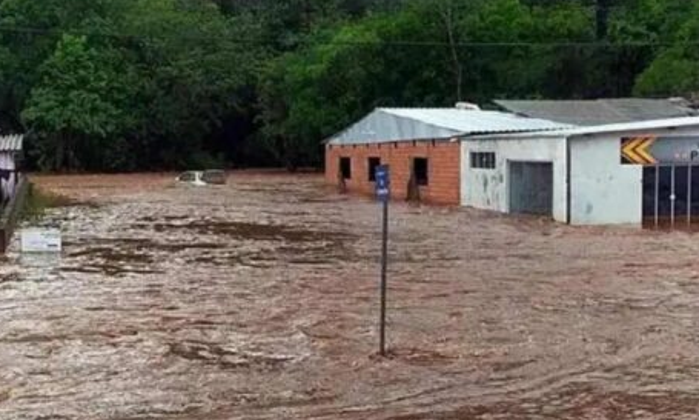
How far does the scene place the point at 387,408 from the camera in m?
8.64

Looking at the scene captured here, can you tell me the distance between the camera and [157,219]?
27.8 metres

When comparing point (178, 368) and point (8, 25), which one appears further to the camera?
point (8, 25)

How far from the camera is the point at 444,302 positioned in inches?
562

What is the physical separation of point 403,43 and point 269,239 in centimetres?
3116

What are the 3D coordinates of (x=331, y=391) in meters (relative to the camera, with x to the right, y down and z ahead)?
(-0.15, 1.44, 9.25)

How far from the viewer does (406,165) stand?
3744cm

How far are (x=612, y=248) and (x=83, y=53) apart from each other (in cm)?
4052

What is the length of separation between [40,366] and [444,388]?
3.64 metres

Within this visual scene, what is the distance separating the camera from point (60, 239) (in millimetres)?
21392

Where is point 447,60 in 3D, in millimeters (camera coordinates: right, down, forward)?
(4487, -6808, 53470)

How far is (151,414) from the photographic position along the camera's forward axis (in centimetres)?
847

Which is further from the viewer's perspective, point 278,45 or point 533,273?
point 278,45

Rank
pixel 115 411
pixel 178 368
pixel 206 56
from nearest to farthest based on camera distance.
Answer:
pixel 115 411, pixel 178 368, pixel 206 56

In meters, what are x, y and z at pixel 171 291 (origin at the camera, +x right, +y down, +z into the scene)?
(-2.34, 1.07, 15.25)

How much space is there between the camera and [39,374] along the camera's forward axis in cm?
995

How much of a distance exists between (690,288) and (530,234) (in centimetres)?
846

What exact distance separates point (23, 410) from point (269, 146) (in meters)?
50.8

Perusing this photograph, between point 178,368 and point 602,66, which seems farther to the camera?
point 602,66

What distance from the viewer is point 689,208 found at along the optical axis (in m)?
27.4

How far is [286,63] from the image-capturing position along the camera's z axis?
183ft

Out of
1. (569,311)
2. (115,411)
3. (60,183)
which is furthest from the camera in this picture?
(60,183)

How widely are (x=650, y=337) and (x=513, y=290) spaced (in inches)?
151
